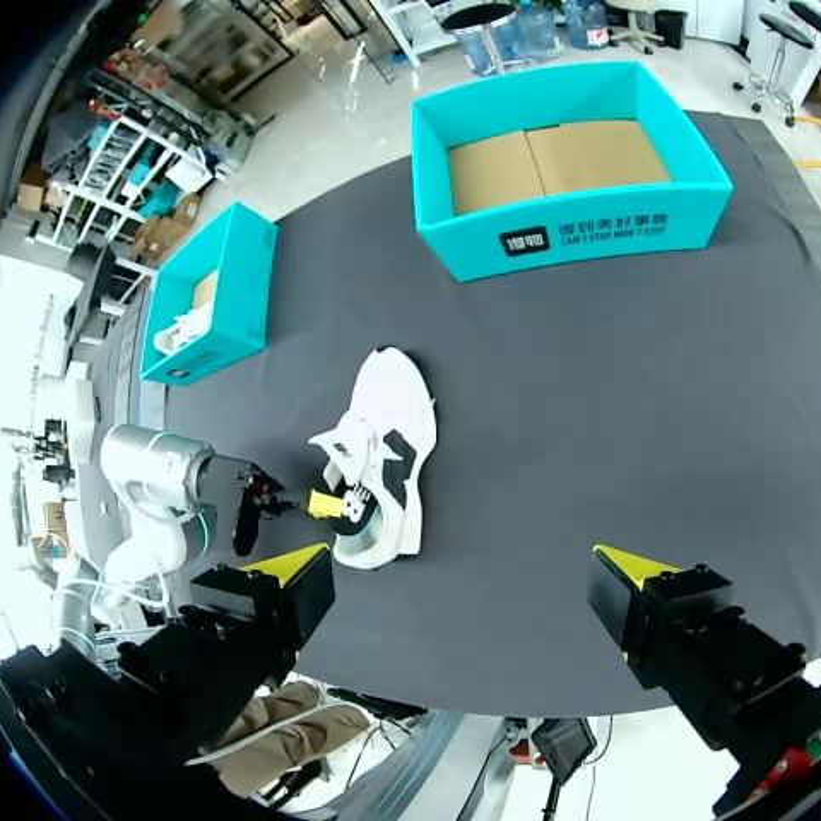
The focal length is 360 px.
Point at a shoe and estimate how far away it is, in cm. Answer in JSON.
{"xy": [380, 443], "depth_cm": 42.0}
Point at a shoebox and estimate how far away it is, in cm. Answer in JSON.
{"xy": [556, 163], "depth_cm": 45.0}
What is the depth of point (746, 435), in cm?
35.2
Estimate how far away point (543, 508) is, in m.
0.431
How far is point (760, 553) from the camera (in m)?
0.329
